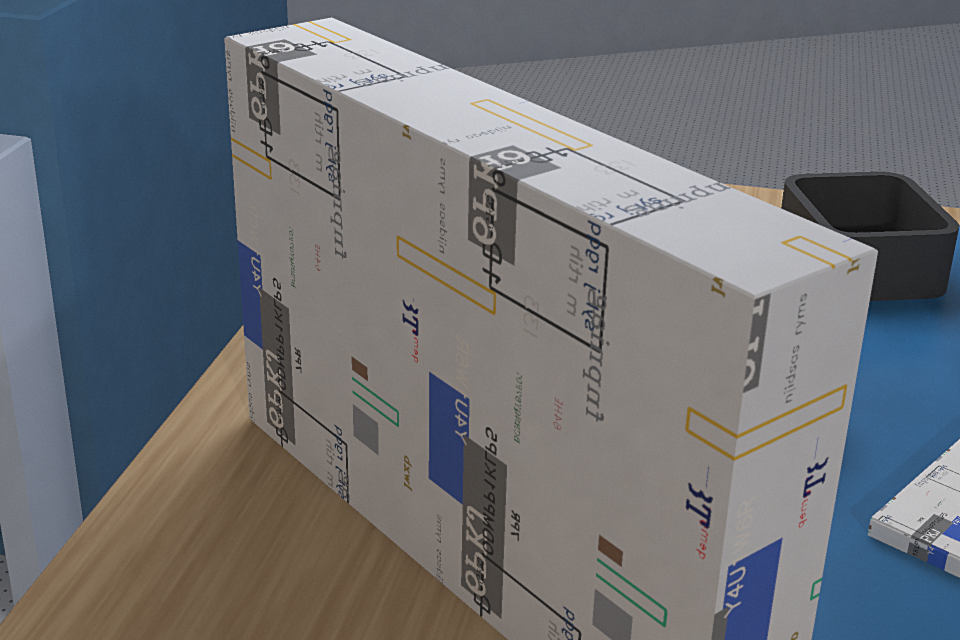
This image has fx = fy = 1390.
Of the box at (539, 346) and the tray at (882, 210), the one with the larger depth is the tray.
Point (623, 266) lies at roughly 17.6 inches from the camera.
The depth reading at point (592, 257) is 18.0 inches.
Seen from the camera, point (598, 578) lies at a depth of 19.9 inches.
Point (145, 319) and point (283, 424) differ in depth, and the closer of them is point (283, 424).
